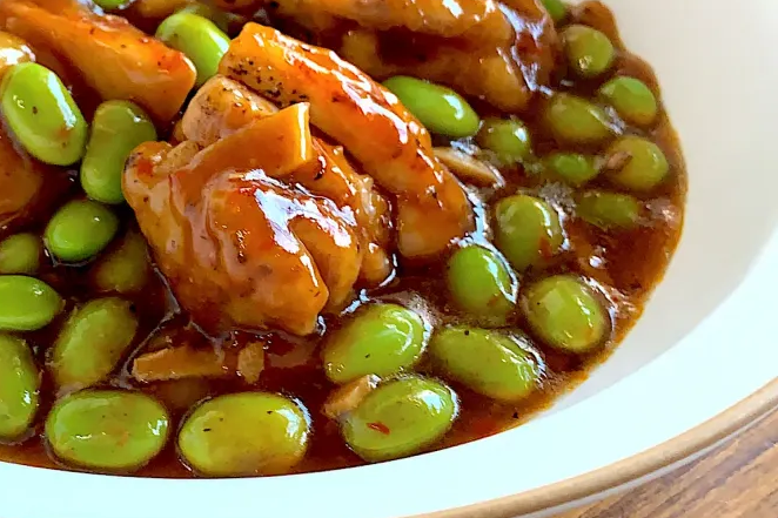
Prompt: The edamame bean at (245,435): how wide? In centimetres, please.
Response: I'd estimate 0.9 centimetres.

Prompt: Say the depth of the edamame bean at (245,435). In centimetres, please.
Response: Roughly 19.9 centimetres.

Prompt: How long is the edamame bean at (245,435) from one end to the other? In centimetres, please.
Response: About 1.5 centimetres.

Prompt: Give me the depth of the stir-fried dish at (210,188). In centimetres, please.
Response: I'd estimate 20.8 centimetres.

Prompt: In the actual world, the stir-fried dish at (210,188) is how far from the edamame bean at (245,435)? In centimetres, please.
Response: That's roughly 3.0 centimetres.

